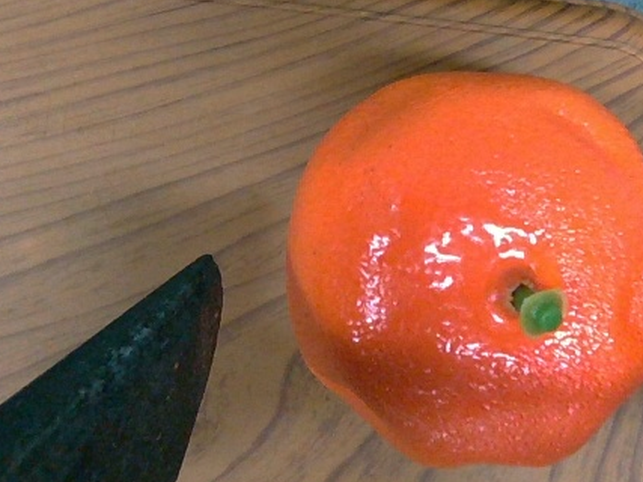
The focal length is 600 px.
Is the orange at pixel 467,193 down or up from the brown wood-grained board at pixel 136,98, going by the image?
down

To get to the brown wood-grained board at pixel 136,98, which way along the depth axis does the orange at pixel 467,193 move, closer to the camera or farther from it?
farther

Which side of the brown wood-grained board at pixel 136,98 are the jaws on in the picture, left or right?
right

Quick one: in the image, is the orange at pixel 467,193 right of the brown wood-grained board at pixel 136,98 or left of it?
right

